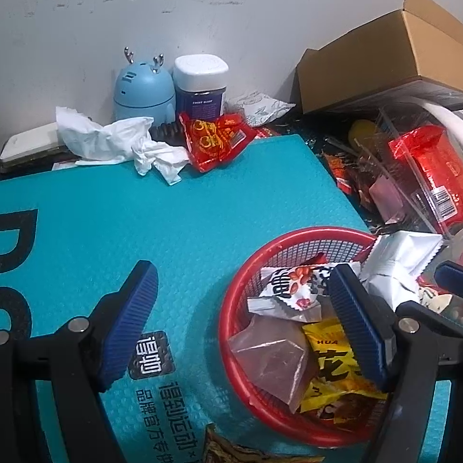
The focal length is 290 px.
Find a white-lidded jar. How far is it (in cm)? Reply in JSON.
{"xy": [200, 76], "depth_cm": 35.0}
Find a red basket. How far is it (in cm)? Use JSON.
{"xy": [341, 244], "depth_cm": 24.5}
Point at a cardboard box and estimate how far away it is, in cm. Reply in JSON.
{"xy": [415, 50], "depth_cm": 25.9}
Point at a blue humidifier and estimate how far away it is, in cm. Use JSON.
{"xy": [145, 91], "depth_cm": 32.5}
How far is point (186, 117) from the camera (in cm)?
37.7
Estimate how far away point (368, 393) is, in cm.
13.3
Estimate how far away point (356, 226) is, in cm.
31.8
